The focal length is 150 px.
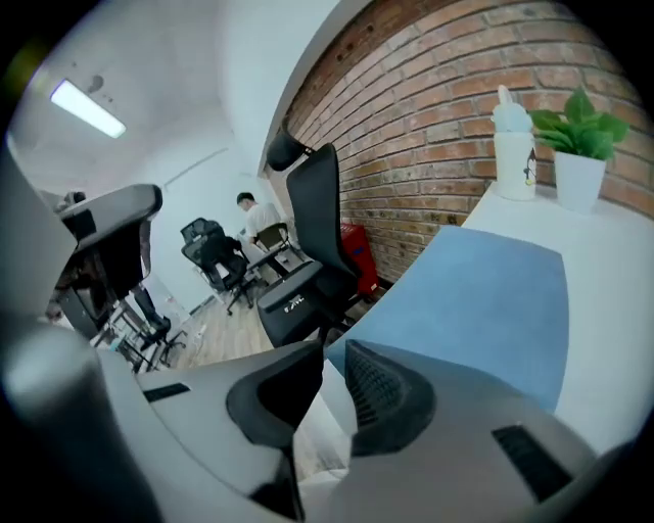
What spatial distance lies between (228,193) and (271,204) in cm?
109.1

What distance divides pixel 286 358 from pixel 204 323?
2859mm

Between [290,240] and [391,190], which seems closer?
[391,190]

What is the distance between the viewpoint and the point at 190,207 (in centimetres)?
209.8

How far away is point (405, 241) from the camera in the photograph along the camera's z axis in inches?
30.81

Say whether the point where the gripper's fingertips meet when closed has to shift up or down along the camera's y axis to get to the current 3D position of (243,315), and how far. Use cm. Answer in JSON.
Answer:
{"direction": "down", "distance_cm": 58.8}

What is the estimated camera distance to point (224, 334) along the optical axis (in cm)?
152.6

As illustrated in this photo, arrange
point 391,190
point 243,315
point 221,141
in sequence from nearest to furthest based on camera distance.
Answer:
point 391,190 < point 243,315 < point 221,141

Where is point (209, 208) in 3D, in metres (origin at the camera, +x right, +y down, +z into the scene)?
(-2.116, -0.963, 2.252)

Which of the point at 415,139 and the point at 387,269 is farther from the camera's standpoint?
the point at 387,269

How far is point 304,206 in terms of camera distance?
822mm

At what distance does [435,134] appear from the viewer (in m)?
0.355

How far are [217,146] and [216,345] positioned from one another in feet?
10.269

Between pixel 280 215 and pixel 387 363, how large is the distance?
292.2cm

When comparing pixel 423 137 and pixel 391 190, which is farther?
pixel 391 190

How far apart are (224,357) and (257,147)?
2301mm

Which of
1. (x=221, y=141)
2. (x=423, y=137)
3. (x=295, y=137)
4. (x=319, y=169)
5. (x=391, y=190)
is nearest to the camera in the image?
(x=423, y=137)

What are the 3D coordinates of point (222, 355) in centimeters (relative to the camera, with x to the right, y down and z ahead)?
(-108.9, 94.3, 124.2)

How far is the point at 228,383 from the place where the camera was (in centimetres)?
4.9

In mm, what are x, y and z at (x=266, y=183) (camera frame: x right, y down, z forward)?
(-1120, -1414, 2441)

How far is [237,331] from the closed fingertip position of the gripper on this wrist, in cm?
185.7

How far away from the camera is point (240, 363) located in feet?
0.218

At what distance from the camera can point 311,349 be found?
9.1 cm

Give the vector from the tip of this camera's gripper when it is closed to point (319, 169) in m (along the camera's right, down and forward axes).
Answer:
(-0.037, -0.458, 0.496)

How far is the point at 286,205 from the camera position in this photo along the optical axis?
93.69 inches

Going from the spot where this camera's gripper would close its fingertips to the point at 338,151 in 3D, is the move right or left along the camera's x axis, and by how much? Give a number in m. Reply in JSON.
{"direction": "right", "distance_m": 0.060}

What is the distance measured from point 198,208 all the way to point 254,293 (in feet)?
6.152
